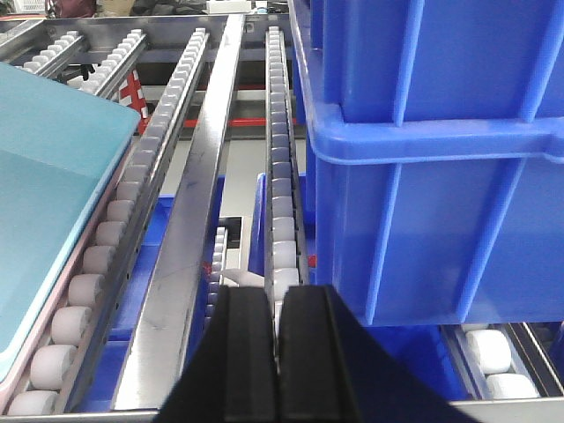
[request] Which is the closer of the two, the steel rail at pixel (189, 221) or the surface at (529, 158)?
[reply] The closer one is the surface at (529, 158).
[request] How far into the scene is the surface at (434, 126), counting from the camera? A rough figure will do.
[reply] Its depth is about 225 mm.
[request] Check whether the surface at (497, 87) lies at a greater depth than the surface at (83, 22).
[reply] Nope.
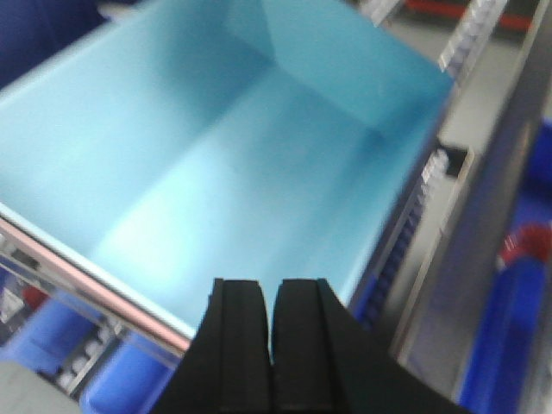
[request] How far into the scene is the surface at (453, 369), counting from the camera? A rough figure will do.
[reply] Its depth is about 269 mm.
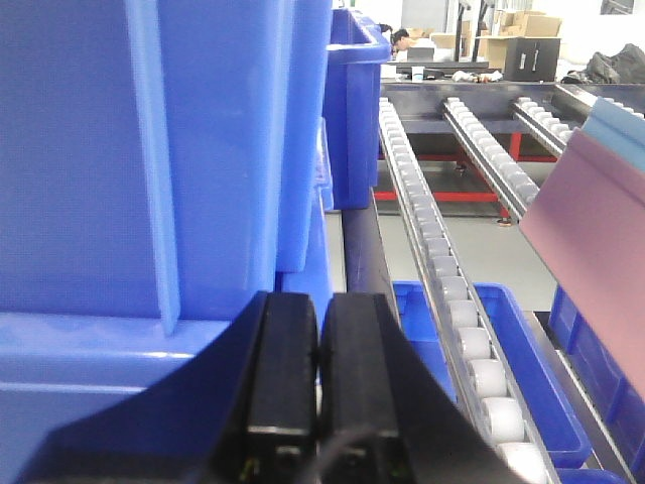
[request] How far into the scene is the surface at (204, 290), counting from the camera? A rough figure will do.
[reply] Its depth is about 195 mm.
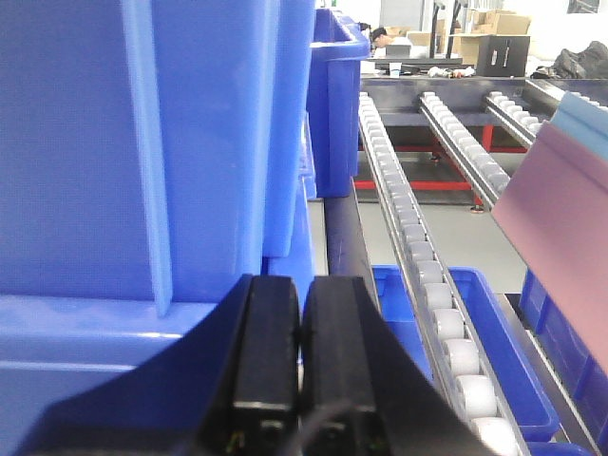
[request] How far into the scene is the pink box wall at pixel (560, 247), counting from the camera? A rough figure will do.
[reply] Its depth is about 375 mm.
